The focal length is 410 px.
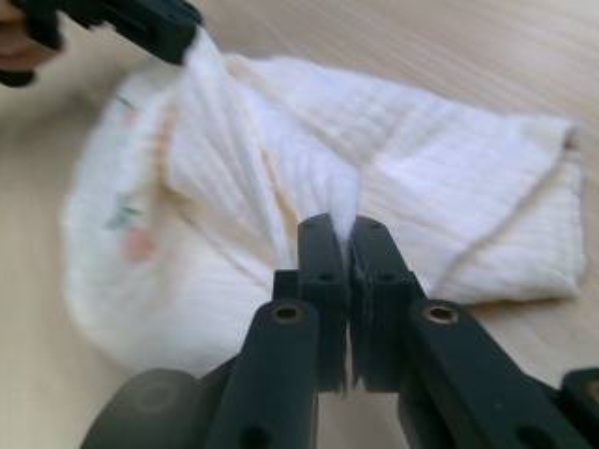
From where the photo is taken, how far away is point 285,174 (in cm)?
13.9

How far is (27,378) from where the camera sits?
172 mm

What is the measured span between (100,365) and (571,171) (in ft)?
0.659

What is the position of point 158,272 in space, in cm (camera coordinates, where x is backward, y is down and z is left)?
(-15.6, 1.8, 5.4)

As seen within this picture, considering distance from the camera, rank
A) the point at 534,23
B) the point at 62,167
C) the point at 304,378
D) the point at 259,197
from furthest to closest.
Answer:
the point at 62,167
the point at 534,23
the point at 259,197
the point at 304,378

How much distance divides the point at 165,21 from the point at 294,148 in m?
0.115

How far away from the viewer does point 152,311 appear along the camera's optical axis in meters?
0.144

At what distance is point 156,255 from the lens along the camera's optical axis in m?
0.161

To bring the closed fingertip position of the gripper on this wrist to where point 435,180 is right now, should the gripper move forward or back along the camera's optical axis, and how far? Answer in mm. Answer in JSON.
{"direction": "forward", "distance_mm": 35}

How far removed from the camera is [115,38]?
35.7 cm

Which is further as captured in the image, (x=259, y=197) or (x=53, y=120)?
(x=53, y=120)

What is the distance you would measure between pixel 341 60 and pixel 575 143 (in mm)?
134

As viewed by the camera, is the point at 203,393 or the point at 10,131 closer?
the point at 203,393

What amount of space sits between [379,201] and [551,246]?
0.180 ft

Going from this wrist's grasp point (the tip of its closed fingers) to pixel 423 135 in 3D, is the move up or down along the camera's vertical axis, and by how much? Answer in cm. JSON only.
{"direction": "up", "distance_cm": 4.3}

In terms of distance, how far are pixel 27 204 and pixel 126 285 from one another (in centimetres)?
14.0

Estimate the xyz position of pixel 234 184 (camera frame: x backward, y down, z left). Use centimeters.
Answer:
(-14.9, -1.5, 2.3)

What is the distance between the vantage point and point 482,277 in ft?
0.372

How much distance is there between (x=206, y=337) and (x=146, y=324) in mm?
26

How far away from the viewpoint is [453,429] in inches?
2.03

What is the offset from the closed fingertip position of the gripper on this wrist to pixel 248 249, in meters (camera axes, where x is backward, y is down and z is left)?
(-0.037, 0.003, 0.028)

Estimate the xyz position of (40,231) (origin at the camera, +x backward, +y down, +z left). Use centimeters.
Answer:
(-22.7, 0.4, 14.5)

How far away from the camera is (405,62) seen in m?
0.226

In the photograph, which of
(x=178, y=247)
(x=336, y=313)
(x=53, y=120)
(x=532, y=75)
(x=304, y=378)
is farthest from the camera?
(x=53, y=120)

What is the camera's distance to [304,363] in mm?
57

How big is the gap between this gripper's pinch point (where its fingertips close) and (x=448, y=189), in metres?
0.054

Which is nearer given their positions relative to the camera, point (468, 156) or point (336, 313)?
point (336, 313)
